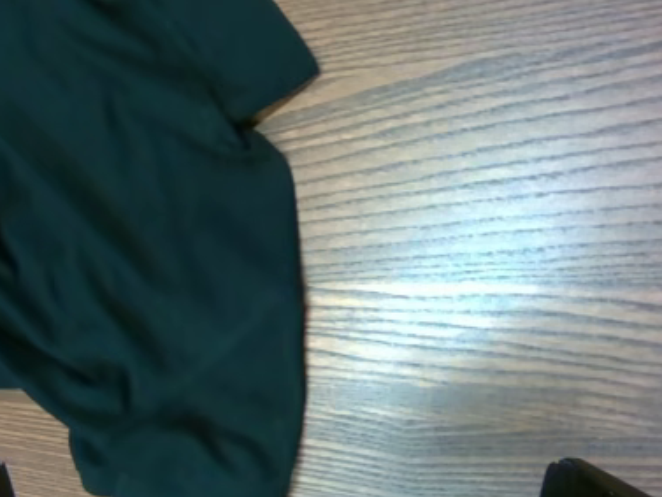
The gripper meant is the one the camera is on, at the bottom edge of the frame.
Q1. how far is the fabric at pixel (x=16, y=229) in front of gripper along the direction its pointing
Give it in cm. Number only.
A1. 30

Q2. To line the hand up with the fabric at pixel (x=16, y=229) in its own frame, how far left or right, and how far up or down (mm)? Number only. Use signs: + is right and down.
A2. [-179, 60]

